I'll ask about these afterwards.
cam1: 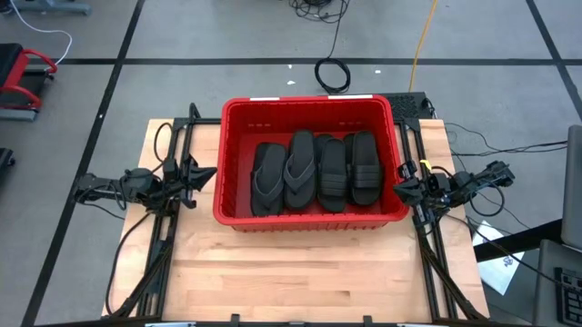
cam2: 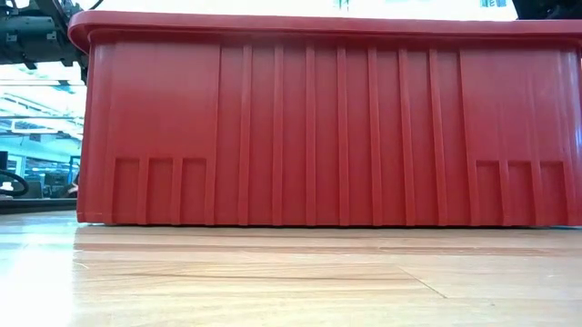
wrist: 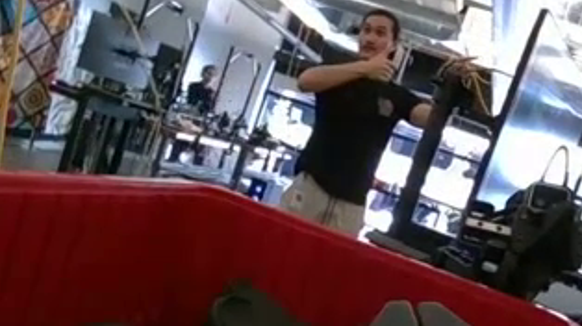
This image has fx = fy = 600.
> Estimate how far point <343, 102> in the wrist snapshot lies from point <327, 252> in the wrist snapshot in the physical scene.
5.8 feet
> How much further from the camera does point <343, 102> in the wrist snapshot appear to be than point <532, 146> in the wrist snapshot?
3.6 feet
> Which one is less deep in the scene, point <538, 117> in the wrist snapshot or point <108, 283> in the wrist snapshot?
point <108, 283> in the wrist snapshot
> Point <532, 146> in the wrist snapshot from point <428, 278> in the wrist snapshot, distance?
2.6 feet
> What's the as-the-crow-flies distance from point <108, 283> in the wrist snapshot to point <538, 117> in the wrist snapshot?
3.3 feet
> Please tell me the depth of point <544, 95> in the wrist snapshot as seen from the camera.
4.0 feet
